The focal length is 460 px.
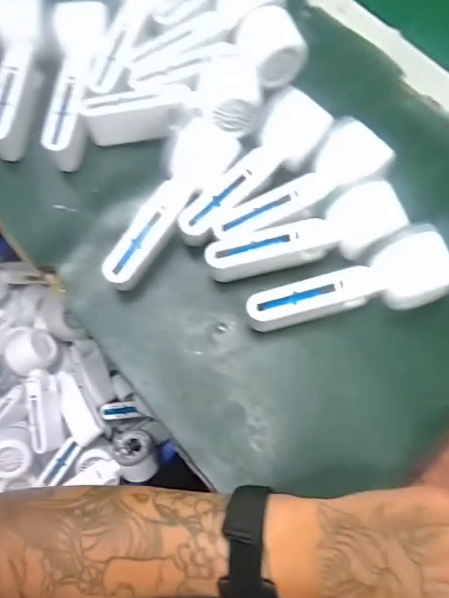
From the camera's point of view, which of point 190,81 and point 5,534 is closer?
point 5,534

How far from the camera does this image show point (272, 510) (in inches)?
10.78

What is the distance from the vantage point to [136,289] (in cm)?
41.2

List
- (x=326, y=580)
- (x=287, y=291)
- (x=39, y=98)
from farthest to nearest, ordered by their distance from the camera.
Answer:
(x=39, y=98)
(x=287, y=291)
(x=326, y=580)

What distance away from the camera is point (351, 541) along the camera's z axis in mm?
252

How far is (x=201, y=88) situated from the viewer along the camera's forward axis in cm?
43.0

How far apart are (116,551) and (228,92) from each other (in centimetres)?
38.5

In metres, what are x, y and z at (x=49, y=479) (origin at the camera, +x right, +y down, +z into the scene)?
(-0.232, 0.240, 0.581)

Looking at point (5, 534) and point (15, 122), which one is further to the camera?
point (15, 122)

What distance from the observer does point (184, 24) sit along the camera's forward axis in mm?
457

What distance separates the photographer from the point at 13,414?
2.102 ft

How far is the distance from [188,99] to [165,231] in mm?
132

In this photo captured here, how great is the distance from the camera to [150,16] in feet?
1.496

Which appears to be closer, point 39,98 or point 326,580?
point 326,580

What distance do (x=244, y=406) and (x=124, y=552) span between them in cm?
14.7

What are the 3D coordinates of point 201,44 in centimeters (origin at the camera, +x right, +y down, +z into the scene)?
(-2.2, -24.1, 44.8)

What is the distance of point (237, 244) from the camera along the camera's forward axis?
385 millimetres

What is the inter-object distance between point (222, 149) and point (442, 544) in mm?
331

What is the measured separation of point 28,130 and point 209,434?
35.1 cm

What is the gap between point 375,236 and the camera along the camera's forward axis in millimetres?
384

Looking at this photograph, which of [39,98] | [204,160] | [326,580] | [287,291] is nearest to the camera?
[326,580]

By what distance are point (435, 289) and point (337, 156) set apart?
0.141 meters

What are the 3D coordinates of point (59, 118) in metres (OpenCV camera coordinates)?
(-0.152, -0.165, 0.422)
